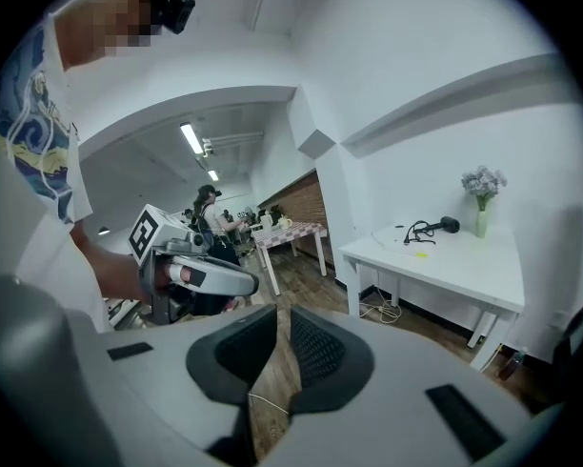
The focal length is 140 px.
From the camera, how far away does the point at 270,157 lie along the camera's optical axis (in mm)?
3132

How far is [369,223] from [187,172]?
5935 mm

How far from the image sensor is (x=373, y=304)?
1.25 metres

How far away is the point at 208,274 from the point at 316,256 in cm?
256.5

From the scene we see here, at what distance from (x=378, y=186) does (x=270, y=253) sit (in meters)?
3.23

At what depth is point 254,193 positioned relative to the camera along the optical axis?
558.7 cm

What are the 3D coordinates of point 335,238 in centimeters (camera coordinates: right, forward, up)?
(49.8, 158.0, -5.9)

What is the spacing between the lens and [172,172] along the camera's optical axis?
403.5 cm

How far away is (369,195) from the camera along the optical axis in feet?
3.96

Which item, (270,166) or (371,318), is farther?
(270,166)

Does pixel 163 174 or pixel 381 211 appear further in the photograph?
pixel 163 174

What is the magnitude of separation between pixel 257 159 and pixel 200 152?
5.735 feet

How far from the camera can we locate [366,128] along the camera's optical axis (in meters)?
0.85

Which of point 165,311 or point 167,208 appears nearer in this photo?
point 165,311

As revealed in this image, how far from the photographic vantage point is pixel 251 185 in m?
5.55

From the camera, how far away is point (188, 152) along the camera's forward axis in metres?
3.25

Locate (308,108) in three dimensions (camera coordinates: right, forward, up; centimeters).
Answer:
(15.5, 103.2, 110.7)

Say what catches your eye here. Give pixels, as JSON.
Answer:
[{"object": "dryer", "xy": [446, 224]}]
